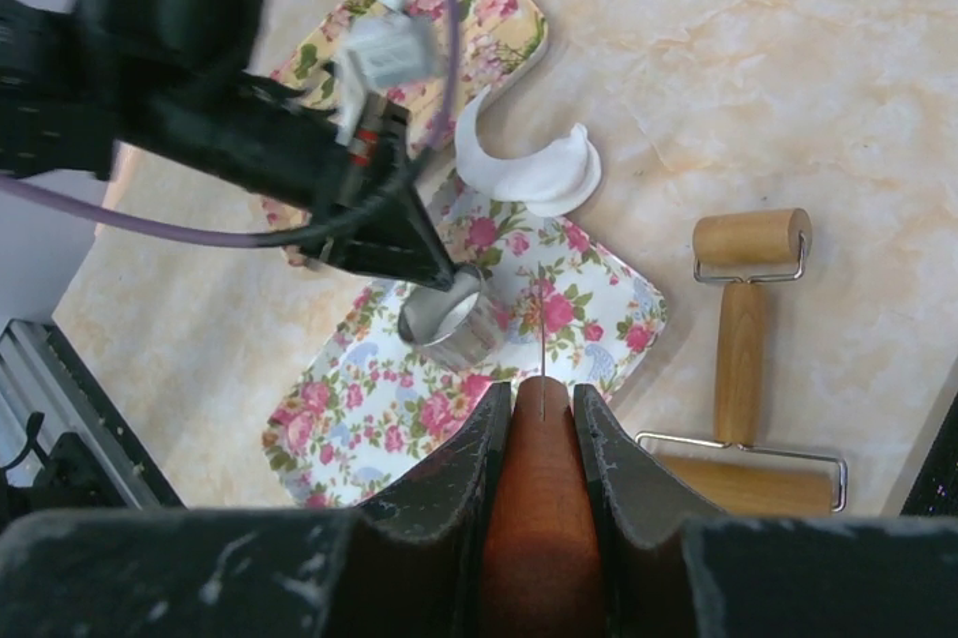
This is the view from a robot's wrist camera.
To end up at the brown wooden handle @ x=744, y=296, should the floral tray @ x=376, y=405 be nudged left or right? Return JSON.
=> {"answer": "right"}
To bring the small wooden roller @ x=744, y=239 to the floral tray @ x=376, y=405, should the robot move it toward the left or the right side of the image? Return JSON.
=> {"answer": "left"}
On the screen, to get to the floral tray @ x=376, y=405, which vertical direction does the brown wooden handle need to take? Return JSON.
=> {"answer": "down"}
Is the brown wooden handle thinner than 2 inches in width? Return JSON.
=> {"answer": true}
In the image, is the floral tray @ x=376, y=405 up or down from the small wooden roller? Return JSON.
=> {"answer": "down"}
